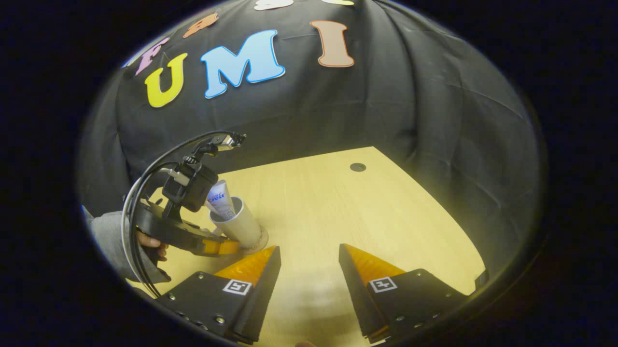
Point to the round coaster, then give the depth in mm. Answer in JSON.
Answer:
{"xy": [260, 242], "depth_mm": 288}

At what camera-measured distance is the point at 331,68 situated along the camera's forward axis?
17.06 inches

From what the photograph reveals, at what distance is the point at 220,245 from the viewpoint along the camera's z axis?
0.20 meters

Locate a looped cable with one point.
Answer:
(159, 159)

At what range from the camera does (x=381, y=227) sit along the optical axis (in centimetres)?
29.5

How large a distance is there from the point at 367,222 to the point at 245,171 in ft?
1.62

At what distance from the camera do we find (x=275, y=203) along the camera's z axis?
40.6 cm

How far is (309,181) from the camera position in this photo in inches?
18.57

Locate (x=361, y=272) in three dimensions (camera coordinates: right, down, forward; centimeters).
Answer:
(3.8, 7.9, 9.0)

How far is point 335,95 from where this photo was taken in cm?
50.6

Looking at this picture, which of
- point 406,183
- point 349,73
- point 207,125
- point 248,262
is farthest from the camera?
point 207,125

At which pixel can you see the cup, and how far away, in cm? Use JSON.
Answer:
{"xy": [242, 224], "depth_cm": 24.1}

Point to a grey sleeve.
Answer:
(108, 236)

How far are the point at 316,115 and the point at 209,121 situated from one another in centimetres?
45.2

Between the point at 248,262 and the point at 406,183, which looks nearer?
the point at 248,262

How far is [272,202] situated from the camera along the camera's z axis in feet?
1.34

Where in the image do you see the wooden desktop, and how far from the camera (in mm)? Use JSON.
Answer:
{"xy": [338, 207], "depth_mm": 365}

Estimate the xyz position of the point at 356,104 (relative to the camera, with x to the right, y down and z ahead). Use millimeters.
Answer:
(182, -327, 531)

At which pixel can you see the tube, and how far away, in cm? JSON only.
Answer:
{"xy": [219, 200], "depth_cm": 21.0}

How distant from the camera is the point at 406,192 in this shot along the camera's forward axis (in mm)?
371

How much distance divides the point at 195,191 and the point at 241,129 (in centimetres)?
46.6

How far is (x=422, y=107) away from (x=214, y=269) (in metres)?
0.85

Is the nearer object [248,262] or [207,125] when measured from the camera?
[248,262]
